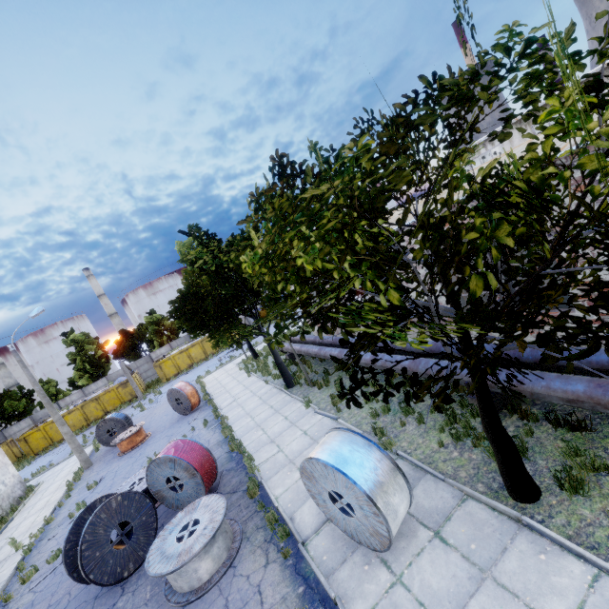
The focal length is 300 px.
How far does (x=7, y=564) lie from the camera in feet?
40.3

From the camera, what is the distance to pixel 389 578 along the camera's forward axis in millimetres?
5230

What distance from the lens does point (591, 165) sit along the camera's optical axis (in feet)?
7.85

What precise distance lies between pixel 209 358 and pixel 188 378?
5470 mm

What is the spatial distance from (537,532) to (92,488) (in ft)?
62.5

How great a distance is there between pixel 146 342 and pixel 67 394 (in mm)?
15534

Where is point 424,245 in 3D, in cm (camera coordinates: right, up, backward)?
(117, 58, -295)

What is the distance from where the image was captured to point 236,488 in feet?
32.0

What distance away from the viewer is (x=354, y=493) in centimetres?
529

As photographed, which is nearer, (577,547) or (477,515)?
(577,547)

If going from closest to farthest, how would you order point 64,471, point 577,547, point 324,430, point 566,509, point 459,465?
point 577,547, point 566,509, point 459,465, point 324,430, point 64,471

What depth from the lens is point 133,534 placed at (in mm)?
8594

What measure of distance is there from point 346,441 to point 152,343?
149 feet

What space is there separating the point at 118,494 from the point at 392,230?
10174 mm

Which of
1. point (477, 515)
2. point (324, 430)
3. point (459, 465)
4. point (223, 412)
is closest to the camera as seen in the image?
point (477, 515)

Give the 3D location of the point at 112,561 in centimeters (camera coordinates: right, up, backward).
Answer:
(-503, -675, -799)

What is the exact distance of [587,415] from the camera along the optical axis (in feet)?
20.8

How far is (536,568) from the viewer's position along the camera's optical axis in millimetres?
4434

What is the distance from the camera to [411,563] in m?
5.28

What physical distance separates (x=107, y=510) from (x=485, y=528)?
9169 mm

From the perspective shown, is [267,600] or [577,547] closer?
[577,547]

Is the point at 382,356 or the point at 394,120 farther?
the point at 382,356

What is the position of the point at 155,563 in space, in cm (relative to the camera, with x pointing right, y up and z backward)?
(-339, -590, -693)
